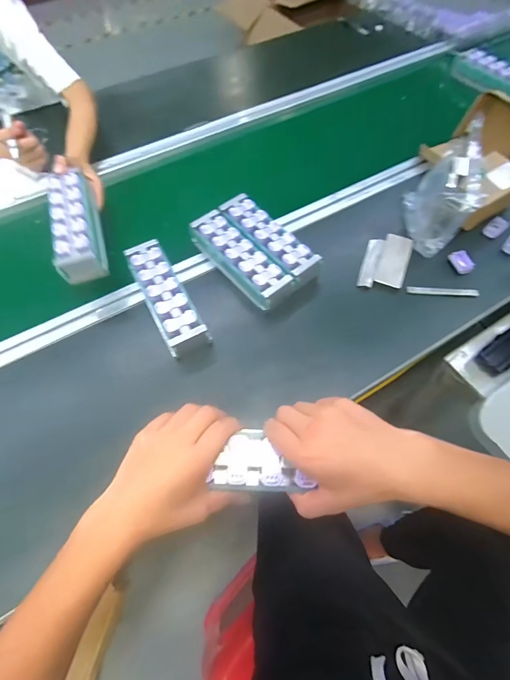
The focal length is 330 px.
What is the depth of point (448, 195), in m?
0.50
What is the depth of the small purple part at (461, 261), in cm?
54.4
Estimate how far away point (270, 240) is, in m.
0.53
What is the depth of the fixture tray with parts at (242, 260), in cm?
53.7
